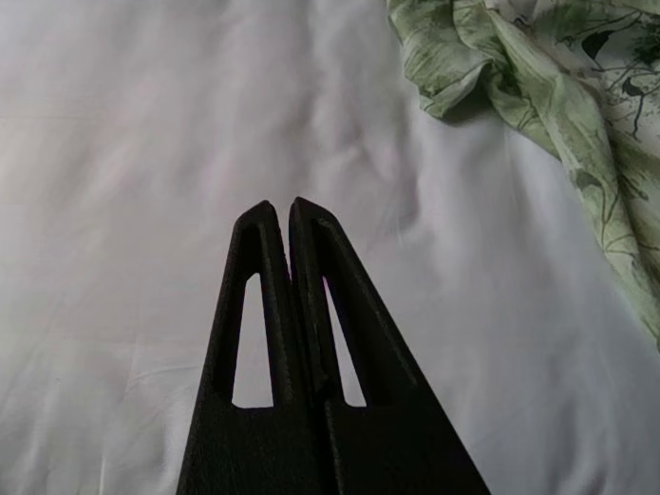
Less than 0.24 meters between the lens and the spot at pixel (417,82)? True or false?
false
Is the point at (646,118) in front of the spot at pixel (546,298), as seen from the camera? True or false?
false
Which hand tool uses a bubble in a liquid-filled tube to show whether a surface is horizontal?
A spirit level
How far does the spot at pixel (40,453) lie from the point of view of this shot? Roughly is fine.
0.24 meters
what depth is the spot at pixel (232,156) at
Roughly is fine.
0.36 meters
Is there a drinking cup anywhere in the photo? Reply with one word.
No
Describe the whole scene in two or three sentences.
A black two-fingered gripper reaches in from the bottom of the view, with its fingertips close together. Beneath it is a pale, slightly wrinkled cloth surface. A crumpled green and white patterned fabric lies in the upper right.
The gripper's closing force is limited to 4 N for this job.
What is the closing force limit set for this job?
The closing force limit is 4 N.
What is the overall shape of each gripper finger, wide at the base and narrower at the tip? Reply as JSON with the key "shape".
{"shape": "tapered"}
